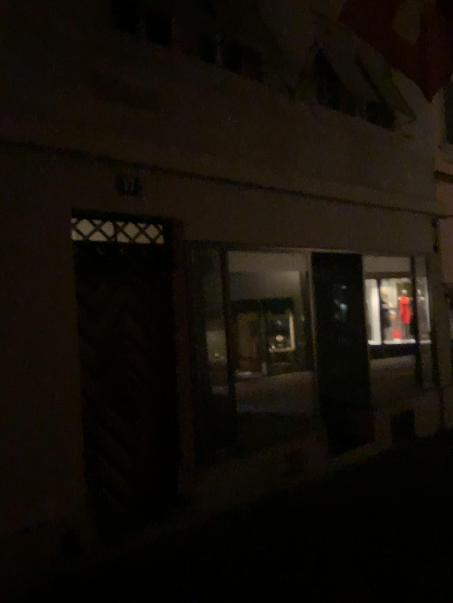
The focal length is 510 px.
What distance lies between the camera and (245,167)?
15.5 feet

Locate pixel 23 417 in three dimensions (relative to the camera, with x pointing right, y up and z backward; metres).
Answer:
(-1.28, -0.78, -3.24)

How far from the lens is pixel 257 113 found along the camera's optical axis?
4.97 m

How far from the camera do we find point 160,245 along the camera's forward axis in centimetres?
434

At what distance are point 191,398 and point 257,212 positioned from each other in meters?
1.85

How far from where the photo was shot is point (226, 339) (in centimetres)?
452

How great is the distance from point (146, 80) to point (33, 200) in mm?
1424

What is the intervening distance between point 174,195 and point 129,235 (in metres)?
0.49

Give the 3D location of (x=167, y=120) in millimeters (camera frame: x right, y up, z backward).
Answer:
(-470, 1418, -4121)

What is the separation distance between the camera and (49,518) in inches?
131

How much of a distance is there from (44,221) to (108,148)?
72 centimetres

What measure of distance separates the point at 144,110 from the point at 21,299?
1.76 m

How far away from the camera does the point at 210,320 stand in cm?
439

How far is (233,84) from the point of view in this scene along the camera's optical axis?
4.74 metres

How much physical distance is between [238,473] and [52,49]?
3653mm

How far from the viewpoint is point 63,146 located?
343 cm

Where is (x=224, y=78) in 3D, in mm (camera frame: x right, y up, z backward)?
(-12, 1986, -4645)

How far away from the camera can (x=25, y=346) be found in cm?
326
